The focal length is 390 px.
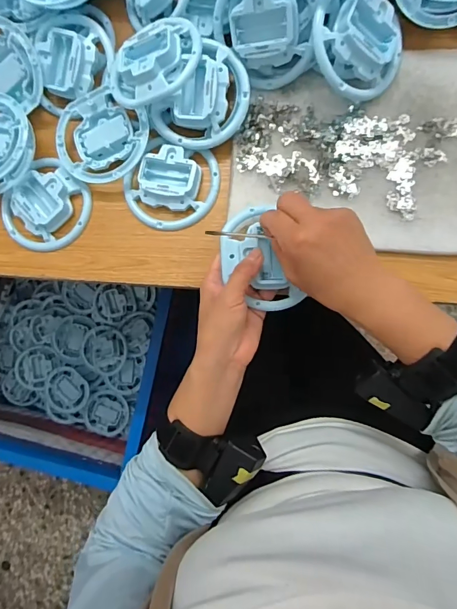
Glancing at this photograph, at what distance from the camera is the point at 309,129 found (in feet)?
1.33

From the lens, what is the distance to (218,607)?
237 millimetres

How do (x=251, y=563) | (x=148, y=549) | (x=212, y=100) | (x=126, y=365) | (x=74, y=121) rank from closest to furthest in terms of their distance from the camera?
(x=251, y=563) → (x=148, y=549) → (x=212, y=100) → (x=74, y=121) → (x=126, y=365)

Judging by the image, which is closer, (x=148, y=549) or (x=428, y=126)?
(x=148, y=549)

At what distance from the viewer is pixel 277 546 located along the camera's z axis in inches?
10.09

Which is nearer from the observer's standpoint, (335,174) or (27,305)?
(335,174)

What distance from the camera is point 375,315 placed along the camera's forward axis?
0.31 meters

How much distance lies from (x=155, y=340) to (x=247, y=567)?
0.49m

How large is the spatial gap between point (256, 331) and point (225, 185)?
0.16 metres

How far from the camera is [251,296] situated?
0.39 metres

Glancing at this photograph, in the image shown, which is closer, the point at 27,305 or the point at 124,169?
the point at 124,169

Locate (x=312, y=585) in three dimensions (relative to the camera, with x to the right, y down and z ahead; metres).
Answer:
(0.049, 0.165, 0.231)

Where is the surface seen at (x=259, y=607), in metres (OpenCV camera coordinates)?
(0.018, 0.178, 0.231)

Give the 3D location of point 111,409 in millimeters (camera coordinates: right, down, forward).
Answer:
(-269, 240, 904)

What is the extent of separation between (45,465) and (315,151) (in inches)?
28.83

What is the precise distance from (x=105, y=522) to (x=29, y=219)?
311mm

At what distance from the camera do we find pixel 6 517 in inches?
43.86

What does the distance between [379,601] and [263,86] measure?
0.44 metres

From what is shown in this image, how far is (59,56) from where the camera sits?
16.73 inches

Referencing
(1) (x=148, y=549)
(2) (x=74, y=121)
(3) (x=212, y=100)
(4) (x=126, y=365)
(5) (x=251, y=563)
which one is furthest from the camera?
(4) (x=126, y=365)

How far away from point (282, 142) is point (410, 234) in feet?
0.52

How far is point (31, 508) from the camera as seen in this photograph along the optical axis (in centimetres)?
111.1

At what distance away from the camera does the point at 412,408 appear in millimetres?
336
